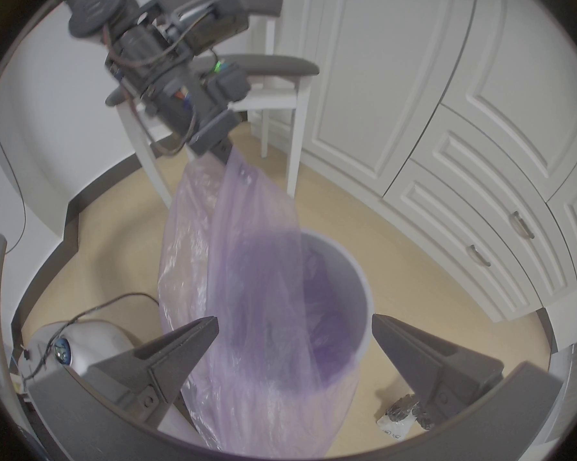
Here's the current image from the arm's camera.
**Question:** How far is pixel (x=361, y=242) from where the picture was taken? Roughly is fine. Write numbers in words.
**Answer:** Twenty-one inches

**Question:** How far is pixel (x=329, y=204) from where the picture was taken? Roughly is fine. Write numbers in words.
**Answer:** Twenty-five inches

**Question:** How far is pixel (x=399, y=176) from where the picture was taken? Roughly is fine. Write numbers in words.
**Answer:** Eighteen inches

**Question:** How far is pixel (x=394, y=324) from where the picture was taken? Roughly is fine. Write numbers in words.
**Answer:** Three inches

**Question:** How far is pixel (x=406, y=234) from where the picture was taken? Roughly is fine. Write numbers in words.
**Answer:** Twenty-two inches

**Question:** How far is pixel (x=348, y=304) from where the picture was taken? Roughly is fine. Write numbers in words.
**Answer:** Nine inches

**Question:** Tell me how far it is between pixel (x=361, y=242) and pixel (x=392, y=335). Roughly is fine. Write numbers in words.
**Answer:** Twenty inches

